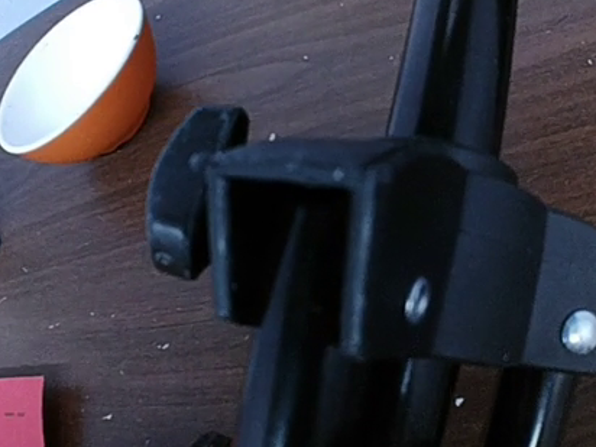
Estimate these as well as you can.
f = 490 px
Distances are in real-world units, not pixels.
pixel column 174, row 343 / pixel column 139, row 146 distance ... 12.6cm
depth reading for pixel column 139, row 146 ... 28.2cm
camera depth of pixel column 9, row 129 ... 26.4cm
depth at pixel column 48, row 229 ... 28.8cm
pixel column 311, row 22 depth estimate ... 27.0cm
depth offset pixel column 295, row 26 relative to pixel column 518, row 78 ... 7.3cm
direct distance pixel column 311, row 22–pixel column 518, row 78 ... 12.7cm
